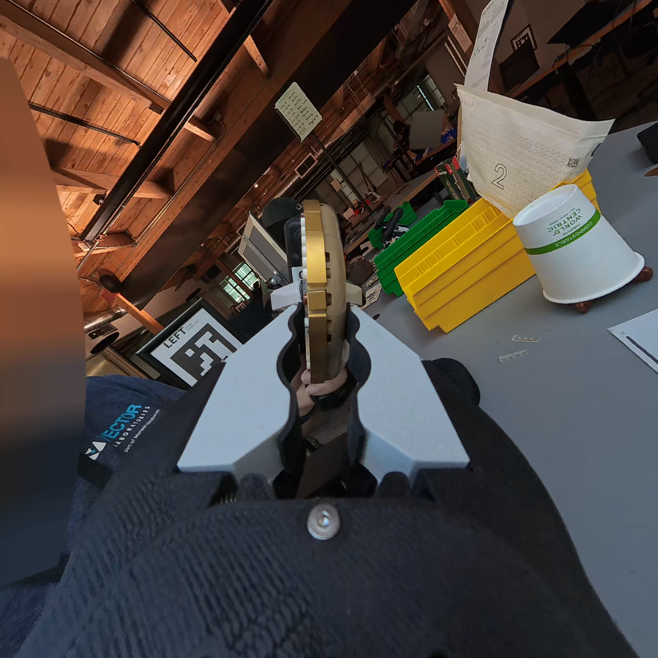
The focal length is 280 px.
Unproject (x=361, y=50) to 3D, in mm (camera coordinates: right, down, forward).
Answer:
(466, -4014, 3975)

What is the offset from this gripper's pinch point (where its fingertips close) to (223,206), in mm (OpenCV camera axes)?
(-1895, -2193, 4832)

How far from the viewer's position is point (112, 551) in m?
0.050

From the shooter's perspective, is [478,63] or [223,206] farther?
[223,206]

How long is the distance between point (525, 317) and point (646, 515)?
0.256m

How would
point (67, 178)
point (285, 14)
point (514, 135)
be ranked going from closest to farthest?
point (514, 135) → point (67, 178) → point (285, 14)

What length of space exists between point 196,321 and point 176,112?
363.3cm

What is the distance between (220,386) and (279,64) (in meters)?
5.640

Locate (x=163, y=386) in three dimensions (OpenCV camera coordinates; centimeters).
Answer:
(-25.8, 8.9, 43.0)

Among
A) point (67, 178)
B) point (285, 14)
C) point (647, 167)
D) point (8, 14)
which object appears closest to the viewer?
point (647, 167)

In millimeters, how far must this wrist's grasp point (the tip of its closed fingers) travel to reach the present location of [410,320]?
513

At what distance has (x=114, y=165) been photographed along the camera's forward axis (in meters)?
3.723

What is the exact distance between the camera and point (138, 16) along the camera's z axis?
8.229 feet

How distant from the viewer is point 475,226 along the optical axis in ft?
1.916

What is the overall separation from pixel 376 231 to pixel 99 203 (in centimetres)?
410.6

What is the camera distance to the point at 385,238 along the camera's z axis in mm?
1034

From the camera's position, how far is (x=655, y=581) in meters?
0.158

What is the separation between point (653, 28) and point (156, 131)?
164.48 inches

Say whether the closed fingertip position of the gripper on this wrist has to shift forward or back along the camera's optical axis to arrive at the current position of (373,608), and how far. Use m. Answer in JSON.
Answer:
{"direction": "back", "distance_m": 0.113}

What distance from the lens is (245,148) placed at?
4.576m

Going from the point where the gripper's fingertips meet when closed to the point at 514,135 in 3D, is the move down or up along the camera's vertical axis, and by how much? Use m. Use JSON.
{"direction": "up", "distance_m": 0.273}

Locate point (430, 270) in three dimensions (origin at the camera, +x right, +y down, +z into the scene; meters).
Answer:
(0.231, -0.131, 0.624)

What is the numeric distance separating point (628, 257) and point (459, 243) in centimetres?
33.1

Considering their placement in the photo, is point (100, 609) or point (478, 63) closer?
point (100, 609)

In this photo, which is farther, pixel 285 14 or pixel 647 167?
pixel 285 14

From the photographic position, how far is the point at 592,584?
0.566 ft

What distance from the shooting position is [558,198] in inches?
11.57
